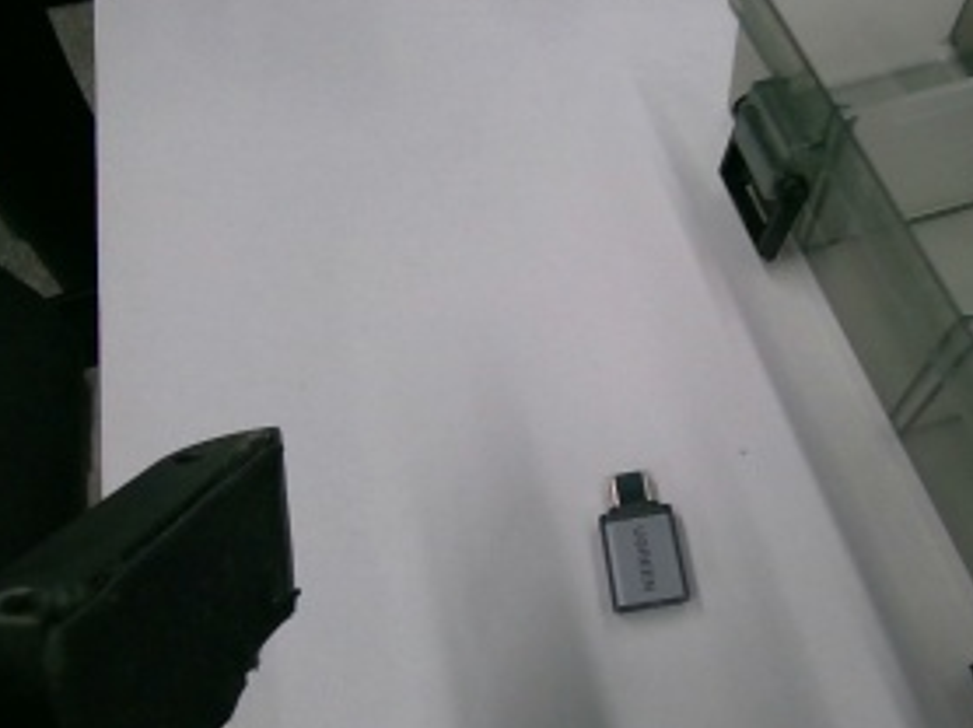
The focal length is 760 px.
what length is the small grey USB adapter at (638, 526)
2.6 cm
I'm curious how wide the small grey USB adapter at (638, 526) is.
1.4 cm
